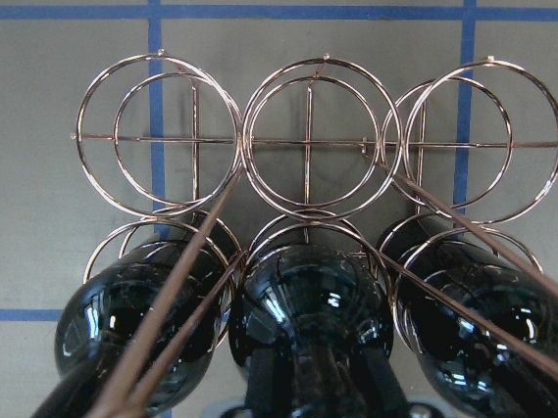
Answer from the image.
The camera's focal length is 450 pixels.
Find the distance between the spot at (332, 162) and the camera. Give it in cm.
35.3 centimeters
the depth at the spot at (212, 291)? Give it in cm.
22.8 centimeters
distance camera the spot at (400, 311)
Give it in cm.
26.0 centimeters
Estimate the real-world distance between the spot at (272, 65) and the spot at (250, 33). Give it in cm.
2.8 centimeters
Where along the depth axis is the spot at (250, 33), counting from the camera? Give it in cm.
34.0 centimeters
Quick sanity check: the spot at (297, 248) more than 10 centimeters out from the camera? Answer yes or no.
Yes
